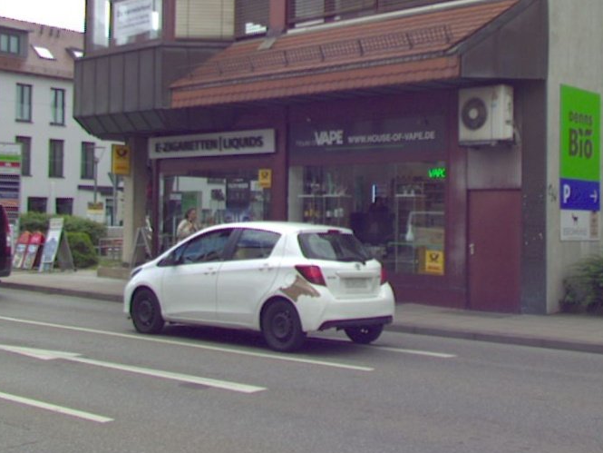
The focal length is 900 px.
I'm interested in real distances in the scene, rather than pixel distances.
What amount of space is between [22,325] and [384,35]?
758cm

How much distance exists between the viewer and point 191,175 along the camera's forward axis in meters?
20.0

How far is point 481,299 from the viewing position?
49.4ft

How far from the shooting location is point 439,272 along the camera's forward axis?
15540 millimetres

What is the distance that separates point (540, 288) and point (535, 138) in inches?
91.3

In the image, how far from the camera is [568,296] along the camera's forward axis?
1478 centimetres

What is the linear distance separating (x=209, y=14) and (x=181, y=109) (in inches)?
83.0

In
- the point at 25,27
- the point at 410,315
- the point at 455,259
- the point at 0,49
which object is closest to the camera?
the point at 410,315

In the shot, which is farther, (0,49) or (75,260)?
(0,49)

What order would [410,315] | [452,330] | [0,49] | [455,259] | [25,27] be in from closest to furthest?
[410,315] < [452,330] < [455,259] < [0,49] < [25,27]

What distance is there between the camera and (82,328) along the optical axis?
13.9 m

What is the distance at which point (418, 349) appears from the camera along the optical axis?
1156 centimetres

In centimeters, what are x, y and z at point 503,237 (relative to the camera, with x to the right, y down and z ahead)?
(333, 17, 1475)

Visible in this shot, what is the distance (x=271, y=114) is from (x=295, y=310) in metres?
8.38

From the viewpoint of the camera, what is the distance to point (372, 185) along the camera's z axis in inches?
1031

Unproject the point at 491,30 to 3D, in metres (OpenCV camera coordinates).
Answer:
(2.99, -2.98, 13.97)

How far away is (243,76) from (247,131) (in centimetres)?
155

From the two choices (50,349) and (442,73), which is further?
(442,73)

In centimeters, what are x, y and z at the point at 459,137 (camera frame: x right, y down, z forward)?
(262, -144, 1490)

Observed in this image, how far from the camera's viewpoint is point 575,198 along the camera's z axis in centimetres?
1492

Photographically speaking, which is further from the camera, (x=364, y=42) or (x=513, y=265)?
(x=364, y=42)

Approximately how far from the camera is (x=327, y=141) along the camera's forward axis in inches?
680

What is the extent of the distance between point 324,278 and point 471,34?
578 centimetres
